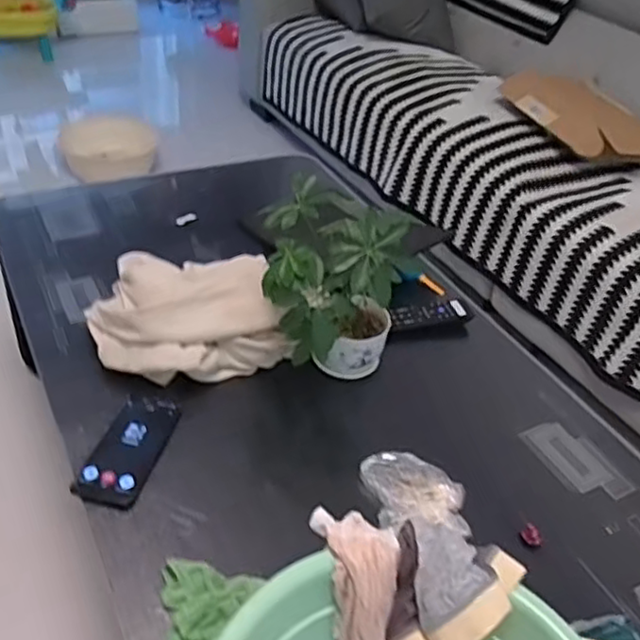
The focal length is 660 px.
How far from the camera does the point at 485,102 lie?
186.8 cm

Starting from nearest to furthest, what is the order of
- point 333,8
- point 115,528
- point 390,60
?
point 115,528 < point 390,60 < point 333,8

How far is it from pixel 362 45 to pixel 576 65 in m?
0.666

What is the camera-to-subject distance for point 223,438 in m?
0.872

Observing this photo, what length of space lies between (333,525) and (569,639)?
227 mm

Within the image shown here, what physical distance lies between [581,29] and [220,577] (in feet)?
6.345

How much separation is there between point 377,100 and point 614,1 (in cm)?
72.0

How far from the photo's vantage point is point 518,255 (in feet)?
5.352

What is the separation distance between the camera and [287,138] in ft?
7.759

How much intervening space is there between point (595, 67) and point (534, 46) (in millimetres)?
230

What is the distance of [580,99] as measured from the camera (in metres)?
1.736

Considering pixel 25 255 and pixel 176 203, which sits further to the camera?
pixel 176 203

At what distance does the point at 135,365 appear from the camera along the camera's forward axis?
35.10 inches

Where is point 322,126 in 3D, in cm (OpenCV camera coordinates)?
(0.8, -65.7, 223.7)

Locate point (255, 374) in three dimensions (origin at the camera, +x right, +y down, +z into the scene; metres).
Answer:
(-0.094, 0.079, 0.951)

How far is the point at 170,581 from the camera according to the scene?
69.0 cm

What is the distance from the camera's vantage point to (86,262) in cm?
111.1

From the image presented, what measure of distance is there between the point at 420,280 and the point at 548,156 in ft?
2.472

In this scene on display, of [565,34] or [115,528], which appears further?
[565,34]

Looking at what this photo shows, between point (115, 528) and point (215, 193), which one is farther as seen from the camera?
point (215, 193)

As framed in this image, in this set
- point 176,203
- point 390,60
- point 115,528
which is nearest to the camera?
point 115,528

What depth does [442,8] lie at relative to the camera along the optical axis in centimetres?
226.6

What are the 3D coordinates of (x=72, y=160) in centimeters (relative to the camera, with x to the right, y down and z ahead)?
(-84.4, -54.2, 224.0)
